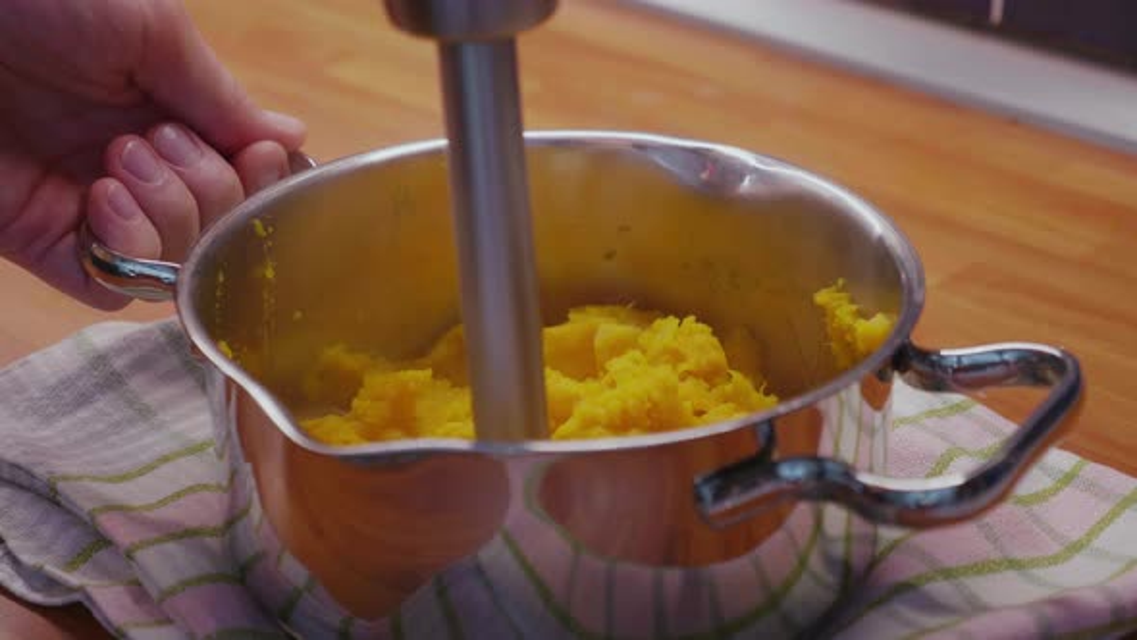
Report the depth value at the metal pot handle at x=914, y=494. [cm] 55.9 cm
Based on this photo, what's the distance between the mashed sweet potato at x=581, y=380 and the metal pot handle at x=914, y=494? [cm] 16.3 cm
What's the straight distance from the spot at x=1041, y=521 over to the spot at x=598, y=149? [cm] 16.2 cm
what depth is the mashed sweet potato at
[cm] 70.2 cm
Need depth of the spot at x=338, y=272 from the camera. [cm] 70.4 cm
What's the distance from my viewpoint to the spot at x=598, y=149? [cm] 70.0 cm
